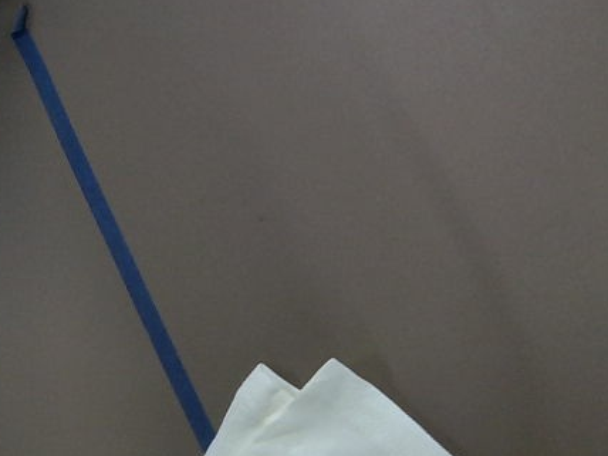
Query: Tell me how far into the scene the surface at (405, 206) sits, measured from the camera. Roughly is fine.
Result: It's roughly 31 cm from the lens.
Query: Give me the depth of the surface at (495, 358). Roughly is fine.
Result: Depth: 30 cm.
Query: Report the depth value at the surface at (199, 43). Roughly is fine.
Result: The surface at (199, 43) sits about 33 cm away.
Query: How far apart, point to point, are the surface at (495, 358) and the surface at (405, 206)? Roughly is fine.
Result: About 8 cm apart.
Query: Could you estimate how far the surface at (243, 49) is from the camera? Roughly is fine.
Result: The surface at (243, 49) sits about 33 cm away.
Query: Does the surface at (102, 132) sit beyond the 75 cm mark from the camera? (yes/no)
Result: No.
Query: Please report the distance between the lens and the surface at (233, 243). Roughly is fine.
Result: The camera is 32 cm from the surface at (233, 243).
